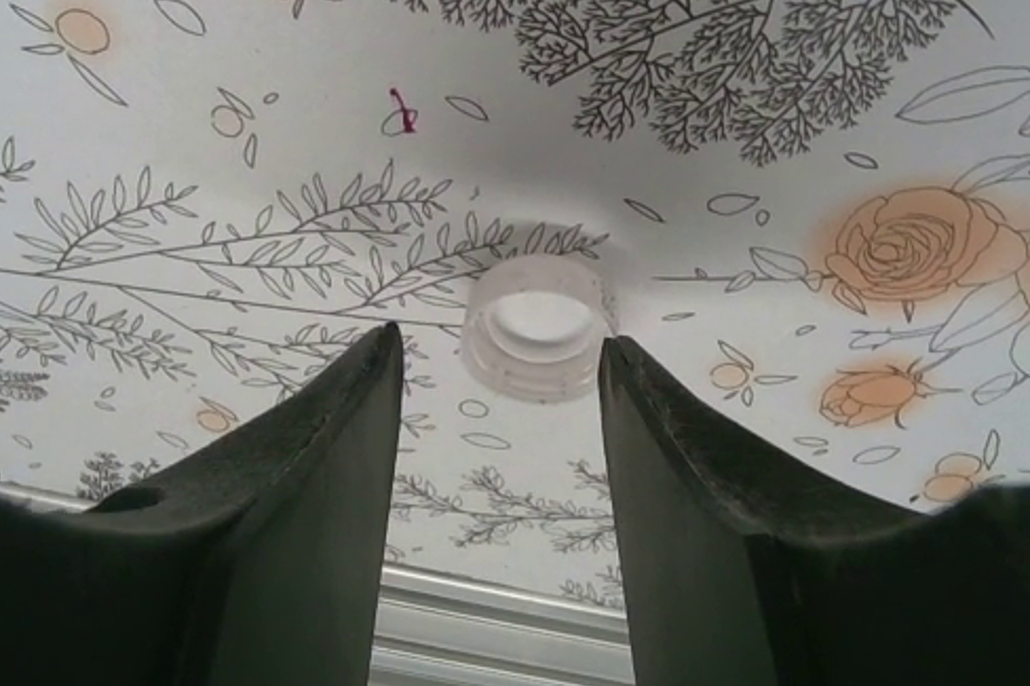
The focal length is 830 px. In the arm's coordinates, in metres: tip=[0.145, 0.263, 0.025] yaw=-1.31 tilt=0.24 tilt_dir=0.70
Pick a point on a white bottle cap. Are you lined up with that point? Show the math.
White bottle cap: pixel (539, 324)
Where the gripper would land: (506, 303)
Error right in the image ≈ 0.007 m
Error up in the image ≈ -0.004 m
Image right, in the arm's axes = (cos(yaw), sin(yaw)) = (cos(-1.31), sin(-1.31)) = (0.258, -0.966)
Image up, in the arm's axes = (-sin(yaw), cos(yaw)) = (0.966, 0.258)
Move = error right × image right + error up × image up = 0.007 × (0.258, -0.966) + (-0.004) × (0.966, 0.258) = (-0.002, -0.008) m
New position = tip + move = (0.145, 0.263) + (-0.002, -0.008) = (0.143, 0.255) m
Length of the move = √((-0.002)² + (-0.008)²) = 0.008 m
Lined up (within 0.02 m)? 0.008 < 0.02, so yes
